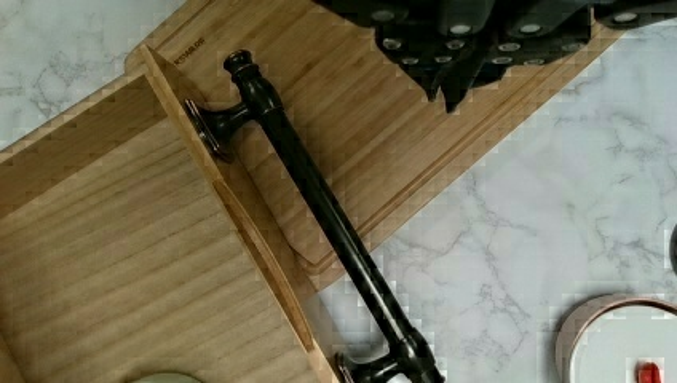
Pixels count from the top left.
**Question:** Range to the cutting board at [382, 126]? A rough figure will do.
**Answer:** 0.45 meters.

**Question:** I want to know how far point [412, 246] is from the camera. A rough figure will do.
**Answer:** 0.46 meters.

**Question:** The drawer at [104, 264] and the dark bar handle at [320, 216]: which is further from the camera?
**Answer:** The drawer.

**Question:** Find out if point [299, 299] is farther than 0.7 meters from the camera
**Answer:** No.

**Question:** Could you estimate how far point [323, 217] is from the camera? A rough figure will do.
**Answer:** 0.37 meters.

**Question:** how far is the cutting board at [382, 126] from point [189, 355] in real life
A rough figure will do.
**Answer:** 0.27 meters.

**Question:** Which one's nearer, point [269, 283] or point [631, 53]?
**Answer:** Point [269, 283].

